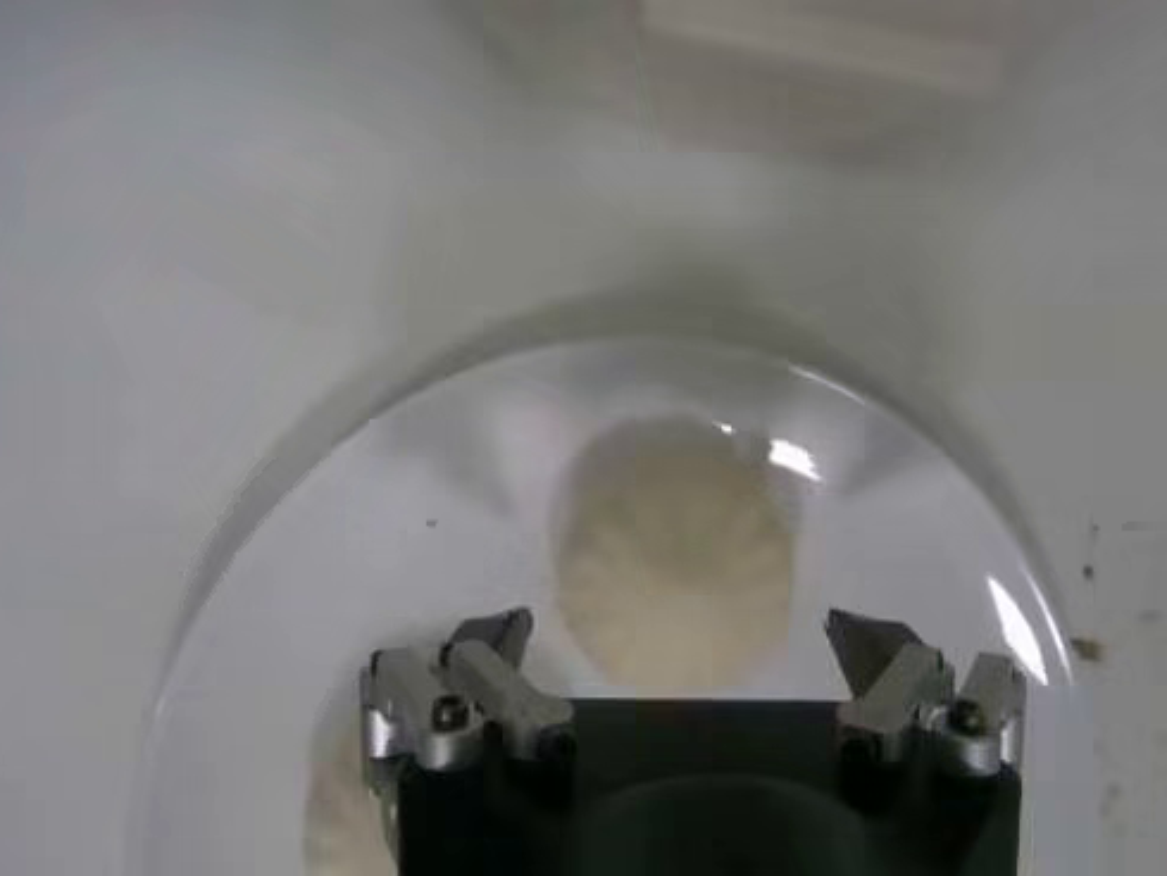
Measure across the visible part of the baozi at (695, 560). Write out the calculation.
Real size ≈ 8.3 cm
Edges: (558, 560), (791, 560)
Size in the image = 791 − 558 = 233 px
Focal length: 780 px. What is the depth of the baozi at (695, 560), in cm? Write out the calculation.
Distance from the camera = focal length × real size ÷ size in the image = 780 × 8.3 ÷ 233 = 27.8 cm
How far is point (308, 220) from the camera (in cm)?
27.1
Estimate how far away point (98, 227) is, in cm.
26.2
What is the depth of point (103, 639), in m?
0.254
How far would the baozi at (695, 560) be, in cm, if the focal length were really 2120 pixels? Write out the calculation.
Distance from the camera = focal length × real size ÷ size in the image = 2120 × 8.3 ÷ 233 = 75.5 cm
